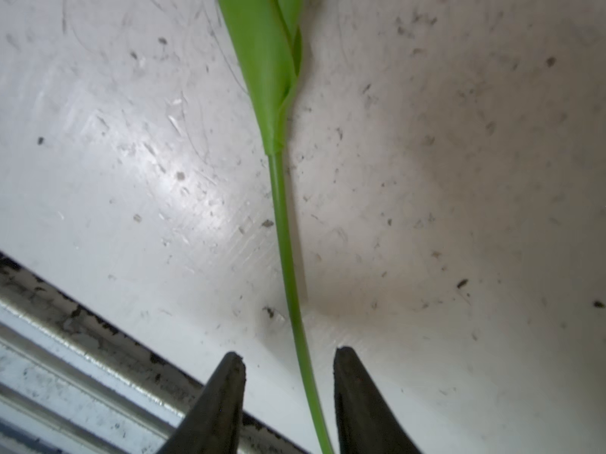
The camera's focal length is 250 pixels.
Operator: What's the range from the camera to the cream tulip seen at (283, 235)?
Robot: around 3.9 in
Operator: depth from camera for the white table seen at (72, 117)
Robot: around 3.2 in
Operator: From the camera's point of view, is point (487, 232) or point (349, 416) farther away?
Robot: point (487, 232)
Operator: What is the distance between the camera and point (565, 185)?
Robot: around 4.3 in
Operator: Depth reading at point (371, 289)?
Robot: around 4.5 in
